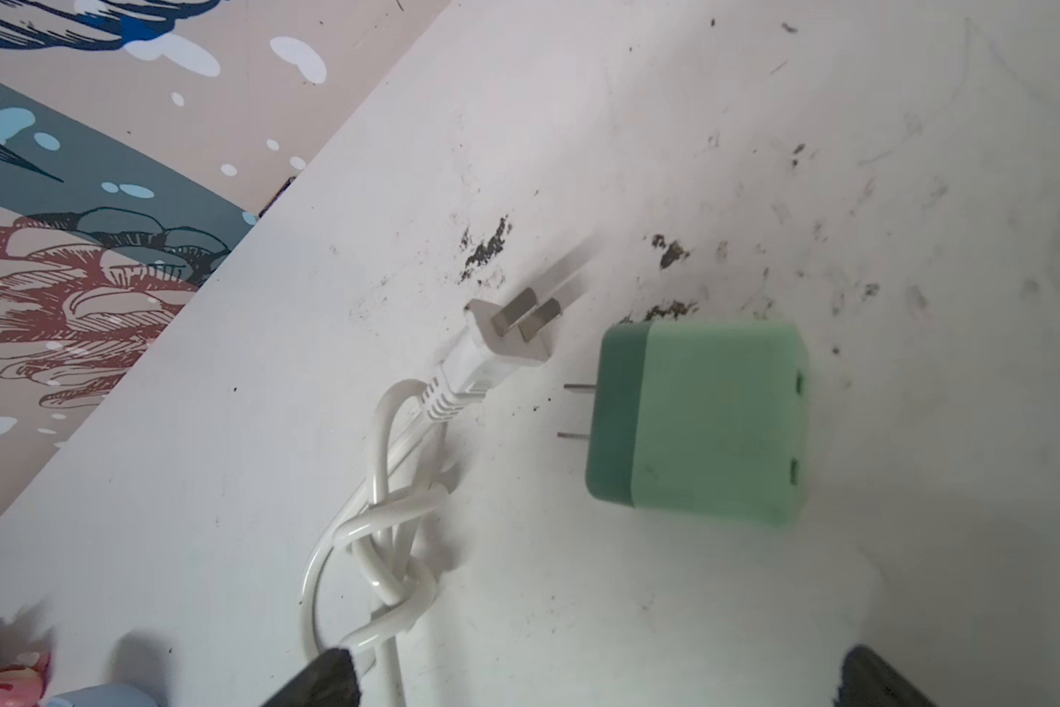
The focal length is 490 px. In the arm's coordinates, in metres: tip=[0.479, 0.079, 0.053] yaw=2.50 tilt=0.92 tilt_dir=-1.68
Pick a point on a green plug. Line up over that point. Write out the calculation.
Green plug: pixel (702, 423)
Spot straight below the gripper: (675, 640)
Gap right in the image ≈ 0.021 m
Gap up in the image ≈ 0.045 m
Image right, in the arm's axes = (cos(yaw), sin(yaw)) = (cos(2.50), sin(2.50)) = (-0.801, 0.598)
Image up, in the arm's axes = (-sin(yaw), cos(yaw)) = (-0.598, -0.801)
Move = gap right · image right + gap up · image up = 0.021 · (-0.801, 0.598) + 0.045 · (-0.598, -0.801) = (-0.044, -0.023) m
Goal = tip + move = (0.479, 0.079) + (-0.044, -0.023) = (0.435, 0.056) m
Distance to move = √((-0.044)² + (-0.023)²) = 0.050 m
Lined up before the move (within 0.02 m)? 0.050 ≥ 0.02, so no
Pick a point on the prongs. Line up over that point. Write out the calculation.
Prongs: pixel (580, 386)
Spot straight below the gripper: (675, 640)
Gap right in the image ≈ -0.027 m
Gap up in the image ≈ 0.067 m
Image right, in the arm's axes = (cos(yaw), sin(yaw)) = (cos(2.50), sin(2.50)) = (-0.801, 0.598)
Image up, in the arm's axes = (-sin(yaw), cos(yaw)) = (-0.598, -0.801)
Move = gap right · image right + gap up · image up = -0.027 · (-0.801, 0.598) + 0.067 · (-0.598, -0.801) = (-0.018, -0.070) m
Goal = tip + move = (0.479, 0.079) + (-0.018, -0.070) = (0.461, 0.009) m
Distance to move = √((-0.018)² + (-0.070)²) = 0.072 m
Lined up before the move (within 0.02 m)? 0.072 ≥ 0.02, so no
